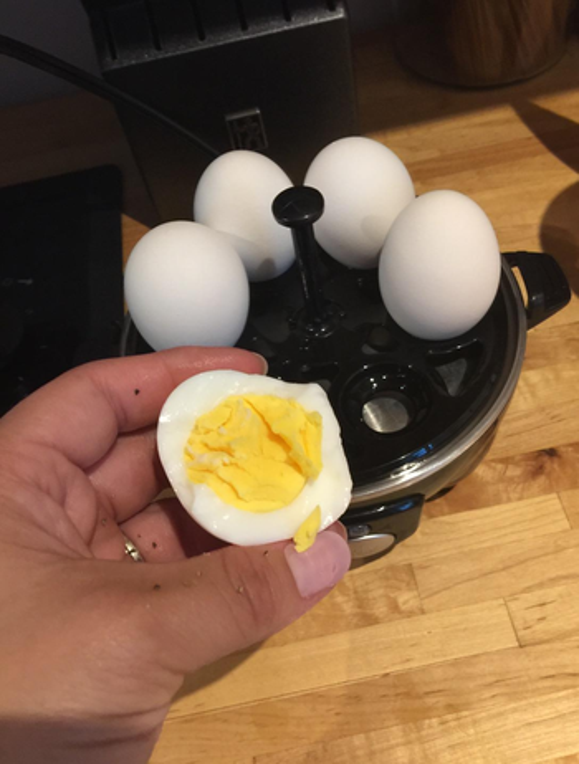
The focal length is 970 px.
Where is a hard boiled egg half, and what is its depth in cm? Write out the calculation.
Position in the image: (255, 457)
Edge pixels: (164, 404), (343, 511)
Apparent span = √((343 - 164)² + (511 - 404)²) = 209 px
True span ≈ 5.0 cm
Depth = focal length · true span / apparent span = 970 · 5.0 / 209 = 23.2 cm
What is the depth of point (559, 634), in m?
0.260
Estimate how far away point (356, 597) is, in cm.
27.3
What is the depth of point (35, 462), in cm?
22.9
